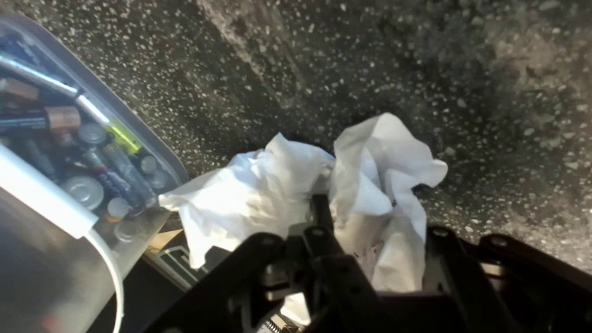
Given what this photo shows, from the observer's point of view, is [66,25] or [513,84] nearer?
[513,84]

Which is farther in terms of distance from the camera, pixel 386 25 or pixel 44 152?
pixel 44 152

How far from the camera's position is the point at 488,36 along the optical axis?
0.345 feet

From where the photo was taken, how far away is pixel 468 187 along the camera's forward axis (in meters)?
0.147

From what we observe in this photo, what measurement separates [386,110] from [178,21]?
98mm

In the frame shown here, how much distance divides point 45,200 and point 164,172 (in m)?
0.072

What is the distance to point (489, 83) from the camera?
0.376 feet

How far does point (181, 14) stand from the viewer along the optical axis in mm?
145

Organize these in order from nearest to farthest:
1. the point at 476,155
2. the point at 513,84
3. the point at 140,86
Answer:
the point at 513,84
the point at 476,155
the point at 140,86

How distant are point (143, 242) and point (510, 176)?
0.200 m

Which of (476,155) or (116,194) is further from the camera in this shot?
(116,194)

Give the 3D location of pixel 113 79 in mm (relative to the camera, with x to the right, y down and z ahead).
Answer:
(-106, -51, 195)

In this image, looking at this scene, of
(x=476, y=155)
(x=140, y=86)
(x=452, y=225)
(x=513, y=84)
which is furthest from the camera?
(x=140, y=86)

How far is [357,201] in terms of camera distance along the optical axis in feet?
0.436

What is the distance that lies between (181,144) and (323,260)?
143 mm

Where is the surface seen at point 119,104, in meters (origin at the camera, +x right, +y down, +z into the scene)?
(-0.107, -0.038, 0.205)

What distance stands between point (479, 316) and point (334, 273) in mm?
36

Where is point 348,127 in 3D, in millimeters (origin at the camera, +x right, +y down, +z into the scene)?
(23, -18, 150)

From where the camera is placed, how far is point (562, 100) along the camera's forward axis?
0.358ft

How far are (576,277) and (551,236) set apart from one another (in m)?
0.054

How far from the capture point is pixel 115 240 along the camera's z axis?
0.619ft

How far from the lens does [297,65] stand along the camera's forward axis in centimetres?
13.9

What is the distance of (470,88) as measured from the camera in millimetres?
118
